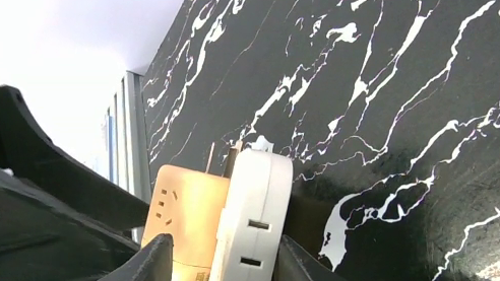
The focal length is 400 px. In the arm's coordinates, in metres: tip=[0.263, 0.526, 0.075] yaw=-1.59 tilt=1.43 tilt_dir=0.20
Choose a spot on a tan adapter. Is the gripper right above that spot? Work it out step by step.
Tan adapter: pixel (187, 203)
Where the gripper would land: (221, 243)
Gap right in the image ≈ -0.033 m
Gap up in the image ≈ 0.028 m
Image right, in the arm's axes = (cos(yaw), sin(yaw)) = (cos(-1.59), sin(-1.59)) = (-0.019, -1.000)
Image up, in the arm's axes = (-sin(yaw), cos(yaw)) = (1.000, -0.019)
Move = gap right * image right + gap up * image up = -0.033 * (-0.019, -1.000) + 0.028 * (1.000, -0.019) = (0.029, 0.032) m
Goal = tip + move = (0.263, 0.526) + (0.029, 0.032) = (0.292, 0.558) m
Distance to move = sqrt(0.029^2 + 0.032^2) = 0.043 m
Lined up (within 0.02 m)? 0.043 >= 0.02, so no
